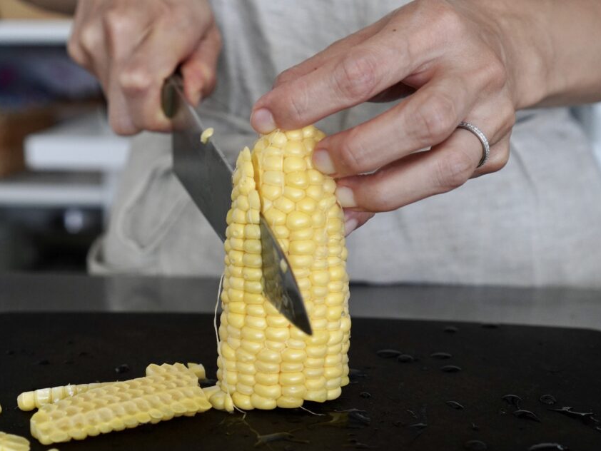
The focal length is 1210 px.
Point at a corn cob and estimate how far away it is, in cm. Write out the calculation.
Position in the image: (315, 269)
Endpoints: (278, 404), (289, 130)
Size in the image = √((289 - 278)² + (404 - 130)²) = 274 px
Real size ≈ 11.2 cm
Distance from the camera = focal length × real size / size in the image = 1210 × 11.2 / 274 = 49.5 cm
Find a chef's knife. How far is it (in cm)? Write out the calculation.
Position in the image: (218, 200)
Endpoints: (163, 90), (307, 333)
Size in the image = √((307 - 163)² + (333 - 90)²) = 282 px
Real size ≈ 13.1 cm
Distance from the camera = focal length × real size / size in the image = 1210 × 13.1 / 282 = 56.2 cm
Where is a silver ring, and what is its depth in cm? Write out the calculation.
Position in the image: (481, 140)
Endpoints: (466, 122), (487, 158)
Size in the image = √((487 - 466)² + (158 - 122)²) = 42 px
Real size ≈ 1.7 cm
Distance from the camera = focal length × real size / size in the image = 1210 × 1.7 / 42 = 49.0 cm
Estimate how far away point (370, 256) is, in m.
0.67
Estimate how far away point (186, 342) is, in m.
0.57
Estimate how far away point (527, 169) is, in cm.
66.8
